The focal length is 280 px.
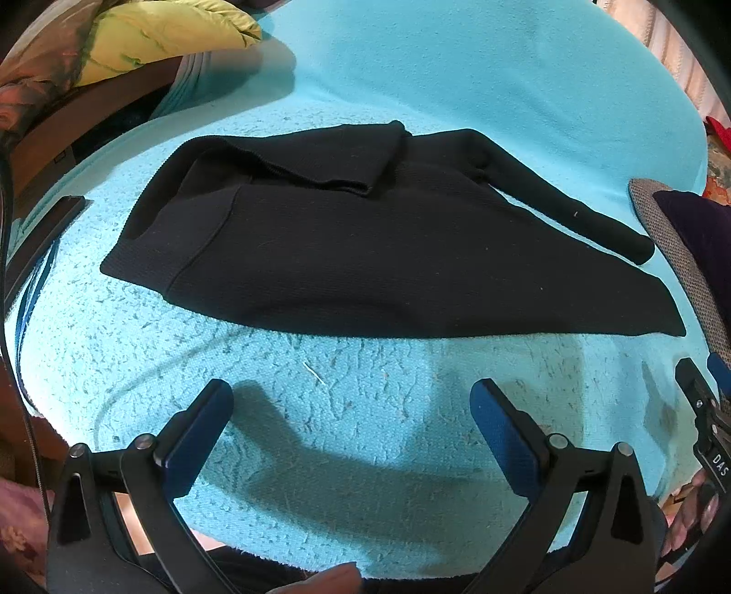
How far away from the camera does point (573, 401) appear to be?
0.127 m

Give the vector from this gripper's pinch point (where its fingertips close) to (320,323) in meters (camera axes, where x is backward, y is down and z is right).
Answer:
(-0.002, -0.023, -0.015)

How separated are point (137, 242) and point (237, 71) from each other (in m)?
0.533

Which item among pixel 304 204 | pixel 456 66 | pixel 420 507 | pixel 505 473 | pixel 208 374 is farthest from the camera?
pixel 456 66

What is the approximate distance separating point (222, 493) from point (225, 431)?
29mm

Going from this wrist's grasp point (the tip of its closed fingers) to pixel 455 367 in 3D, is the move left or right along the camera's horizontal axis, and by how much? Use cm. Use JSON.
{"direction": "right", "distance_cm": 5.2}

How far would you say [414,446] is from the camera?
11.0 cm

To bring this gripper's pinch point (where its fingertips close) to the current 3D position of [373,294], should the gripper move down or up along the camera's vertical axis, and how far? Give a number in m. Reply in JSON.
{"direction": "up", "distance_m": 0.037}

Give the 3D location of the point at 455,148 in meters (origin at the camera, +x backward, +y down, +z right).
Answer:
(-0.219, -0.137, 0.094)

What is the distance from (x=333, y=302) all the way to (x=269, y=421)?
0.062 meters

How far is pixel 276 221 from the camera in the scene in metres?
0.157

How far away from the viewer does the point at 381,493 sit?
97mm

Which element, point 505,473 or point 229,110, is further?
point 229,110

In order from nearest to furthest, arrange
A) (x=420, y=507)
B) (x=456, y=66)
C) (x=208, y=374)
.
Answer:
1. (x=420, y=507)
2. (x=208, y=374)
3. (x=456, y=66)

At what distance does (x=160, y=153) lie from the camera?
0.836 ft

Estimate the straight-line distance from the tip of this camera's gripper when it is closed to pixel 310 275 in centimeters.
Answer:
5.2

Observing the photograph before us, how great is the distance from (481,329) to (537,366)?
46 millimetres

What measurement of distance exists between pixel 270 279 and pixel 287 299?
0.045 ft

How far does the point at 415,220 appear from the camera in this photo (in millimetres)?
171

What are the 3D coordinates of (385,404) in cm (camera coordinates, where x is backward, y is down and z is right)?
(-12.0, 4.7, 1.5)

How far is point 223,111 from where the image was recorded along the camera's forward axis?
37.2cm

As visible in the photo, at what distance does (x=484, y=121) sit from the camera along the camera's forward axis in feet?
1.398

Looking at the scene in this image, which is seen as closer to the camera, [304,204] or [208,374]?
[208,374]

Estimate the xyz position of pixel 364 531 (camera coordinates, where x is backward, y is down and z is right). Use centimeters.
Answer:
(-8.7, 9.6, 0.5)

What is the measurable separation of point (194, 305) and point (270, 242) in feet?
0.175

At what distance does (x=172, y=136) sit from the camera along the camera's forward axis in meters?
0.292

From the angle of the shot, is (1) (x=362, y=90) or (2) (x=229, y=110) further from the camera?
(1) (x=362, y=90)
